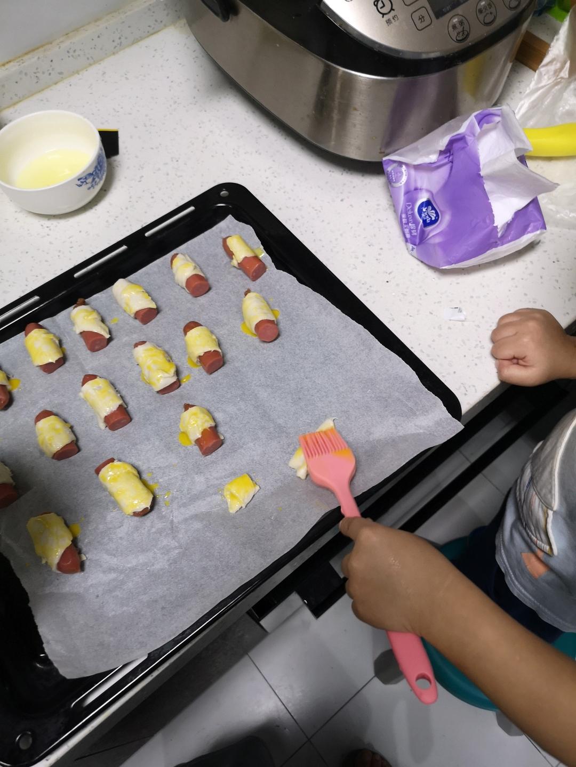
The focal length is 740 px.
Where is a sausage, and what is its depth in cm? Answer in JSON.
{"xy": [97, 474], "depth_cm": 58.4}
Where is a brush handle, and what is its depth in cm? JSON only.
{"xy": [398, 639], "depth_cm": 52.2}
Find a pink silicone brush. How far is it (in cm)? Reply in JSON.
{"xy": [338, 479], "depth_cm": 56.0}
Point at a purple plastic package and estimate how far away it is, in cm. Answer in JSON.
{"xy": [467, 191], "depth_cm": 63.1}
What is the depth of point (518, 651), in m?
0.489
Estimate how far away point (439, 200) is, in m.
0.648
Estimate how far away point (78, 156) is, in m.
0.691
